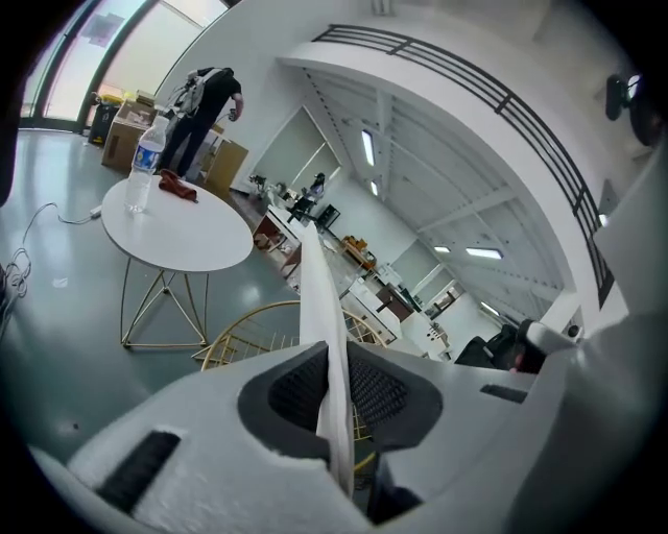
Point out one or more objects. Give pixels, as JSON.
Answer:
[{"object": "thin cushion", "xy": [316, 297]}]

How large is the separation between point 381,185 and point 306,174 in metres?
2.522

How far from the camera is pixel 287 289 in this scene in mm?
1591

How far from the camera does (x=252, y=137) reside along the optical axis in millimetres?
2424

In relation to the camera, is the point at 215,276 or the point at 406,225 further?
the point at 406,225

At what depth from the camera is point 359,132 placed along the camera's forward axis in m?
3.084

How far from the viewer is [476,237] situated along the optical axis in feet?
8.955

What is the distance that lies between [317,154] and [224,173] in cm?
311.0

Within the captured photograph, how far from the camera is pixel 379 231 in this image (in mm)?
5156

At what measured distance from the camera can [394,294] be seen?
10.456 feet

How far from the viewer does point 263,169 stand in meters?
3.487

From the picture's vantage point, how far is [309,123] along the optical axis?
3.243m

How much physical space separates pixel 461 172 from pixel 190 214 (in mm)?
2998

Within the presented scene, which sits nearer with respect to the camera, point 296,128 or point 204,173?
point 204,173

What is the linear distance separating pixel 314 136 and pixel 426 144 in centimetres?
327.5

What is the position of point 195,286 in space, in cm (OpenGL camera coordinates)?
(-92.7, -14.0, -85.4)

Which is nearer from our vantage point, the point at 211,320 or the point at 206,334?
the point at 206,334

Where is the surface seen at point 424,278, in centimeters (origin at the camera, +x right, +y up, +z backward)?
(315.5, -47.5, -505.6)
